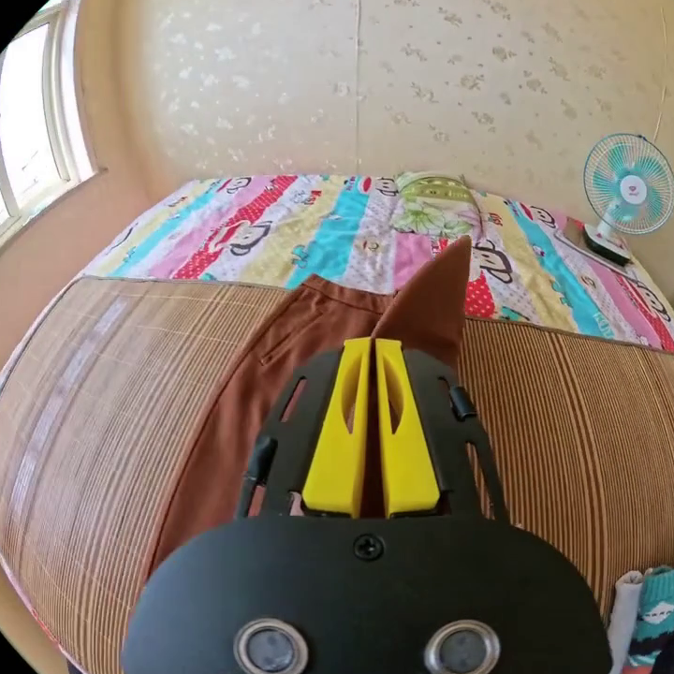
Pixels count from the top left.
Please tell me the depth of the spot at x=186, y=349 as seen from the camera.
444 mm
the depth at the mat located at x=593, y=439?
266 mm
